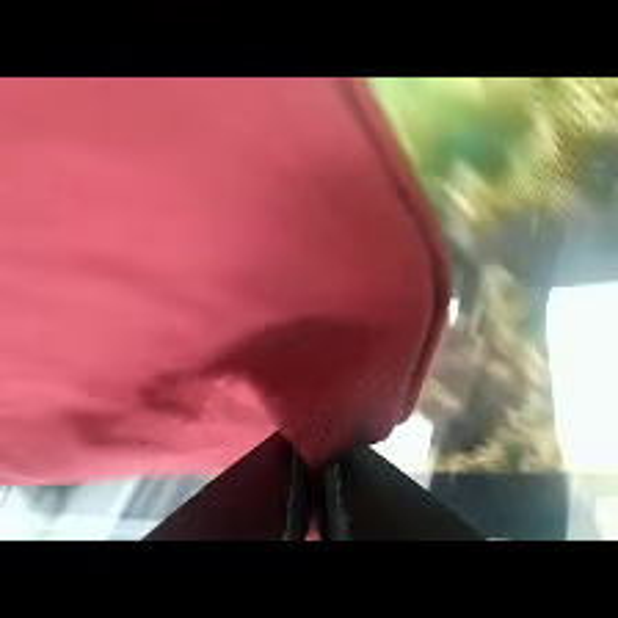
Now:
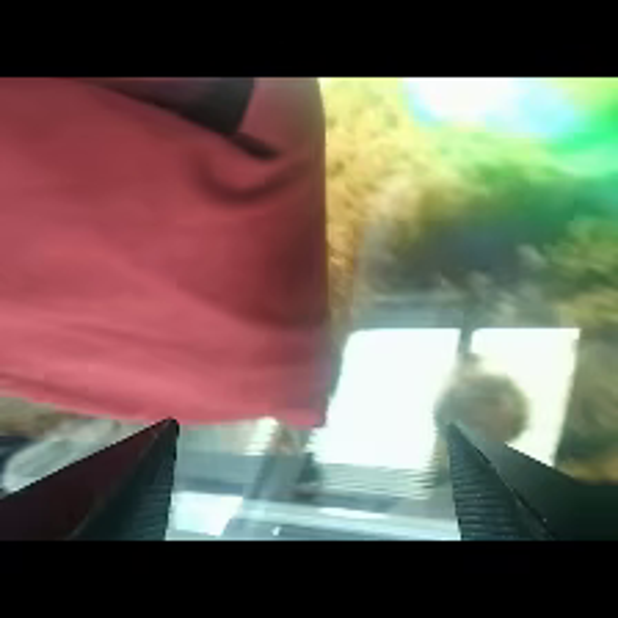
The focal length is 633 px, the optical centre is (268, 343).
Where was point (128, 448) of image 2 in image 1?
on the gripper
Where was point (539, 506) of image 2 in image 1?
on the gripper
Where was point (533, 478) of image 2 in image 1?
on the gripper
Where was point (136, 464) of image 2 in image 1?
on the gripper
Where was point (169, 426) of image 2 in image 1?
on the gripper
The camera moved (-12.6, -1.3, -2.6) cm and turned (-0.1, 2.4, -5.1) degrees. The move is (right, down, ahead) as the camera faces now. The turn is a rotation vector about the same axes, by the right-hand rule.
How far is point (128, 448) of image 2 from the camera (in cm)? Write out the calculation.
In image 1: it moves with the camera, so can't triangulate
Depth by eye ≈ 14.3 cm
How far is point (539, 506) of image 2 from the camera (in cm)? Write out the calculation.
In image 1: it moves with the camera, so can't triangulate
Depth by eye ≈ 11.5 cm
